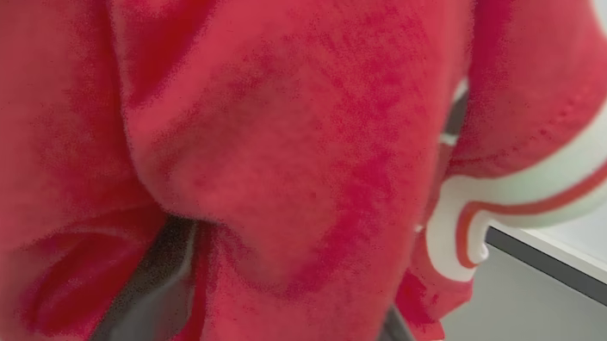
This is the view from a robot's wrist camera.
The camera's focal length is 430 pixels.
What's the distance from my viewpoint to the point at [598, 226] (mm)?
That's 659 millimeters.
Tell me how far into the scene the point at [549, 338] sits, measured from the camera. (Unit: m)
It's 0.641 meters away.
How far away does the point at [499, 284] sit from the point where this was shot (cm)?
73.0 centimeters.
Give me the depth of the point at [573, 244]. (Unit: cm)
Depth: 68.8 centimeters.
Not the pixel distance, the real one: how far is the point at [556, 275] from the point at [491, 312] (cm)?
Somewhere around 13.8 centimeters.
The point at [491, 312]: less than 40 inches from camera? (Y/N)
Y
